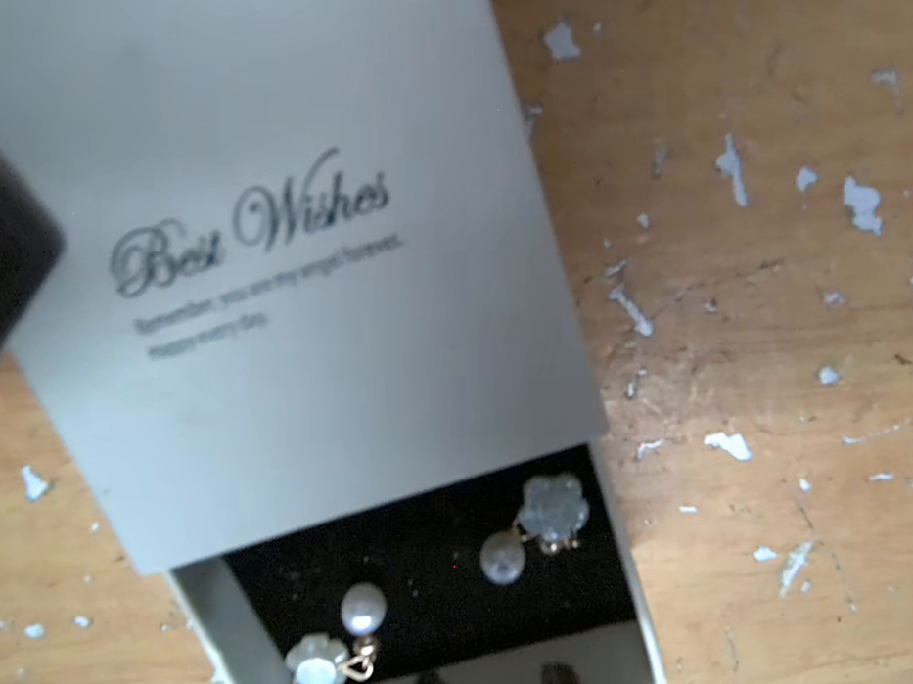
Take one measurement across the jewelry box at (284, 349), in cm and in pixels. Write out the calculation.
Real span ≈ 7.6 cm
Opposite edges: (67, 447), (552, 229)
Span in pixels = √((552 - 67)² + (447 - 229)²) = 532 px
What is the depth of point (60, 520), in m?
0.145
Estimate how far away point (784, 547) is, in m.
0.143
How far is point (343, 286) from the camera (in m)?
0.088
